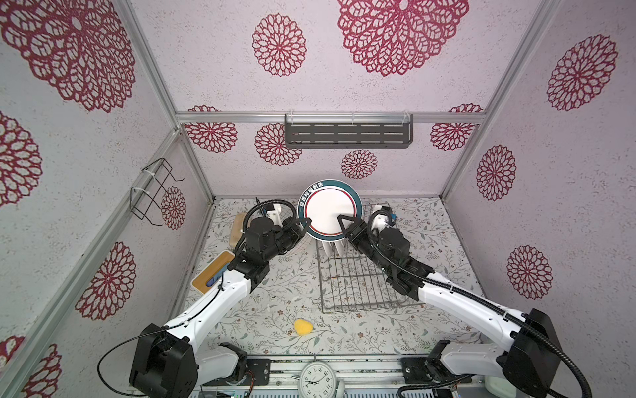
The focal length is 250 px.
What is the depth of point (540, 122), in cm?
72.8
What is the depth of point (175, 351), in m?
0.40
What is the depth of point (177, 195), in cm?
99.7
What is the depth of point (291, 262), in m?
1.01
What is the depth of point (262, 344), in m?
0.81
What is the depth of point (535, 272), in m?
0.77
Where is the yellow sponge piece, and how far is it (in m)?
(303, 327), 0.828 m
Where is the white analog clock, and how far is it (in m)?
(317, 379), 0.710 m
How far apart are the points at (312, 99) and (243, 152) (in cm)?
37.4
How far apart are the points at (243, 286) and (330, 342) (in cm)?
42.6
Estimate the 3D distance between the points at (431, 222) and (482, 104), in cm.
50.5
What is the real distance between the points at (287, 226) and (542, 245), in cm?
77.3
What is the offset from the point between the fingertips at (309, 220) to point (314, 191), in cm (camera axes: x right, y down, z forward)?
1.4, -9.1, 1.3
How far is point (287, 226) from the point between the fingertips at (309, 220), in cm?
10.7
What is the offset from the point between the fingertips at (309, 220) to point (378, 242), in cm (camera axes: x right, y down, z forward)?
16.7, 5.4, -19.1
